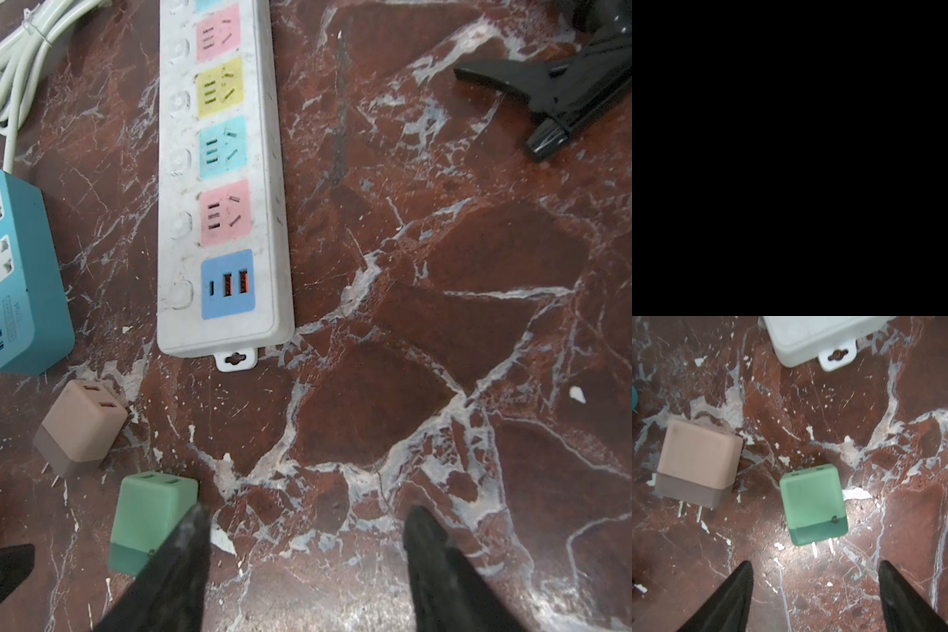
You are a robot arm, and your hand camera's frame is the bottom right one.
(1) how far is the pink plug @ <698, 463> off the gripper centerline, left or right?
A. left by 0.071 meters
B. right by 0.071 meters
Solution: A
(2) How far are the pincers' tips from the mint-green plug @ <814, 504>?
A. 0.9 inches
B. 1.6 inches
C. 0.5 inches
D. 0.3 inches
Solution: B
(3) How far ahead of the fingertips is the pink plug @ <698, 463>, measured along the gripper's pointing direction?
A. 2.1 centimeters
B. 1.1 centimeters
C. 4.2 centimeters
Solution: C
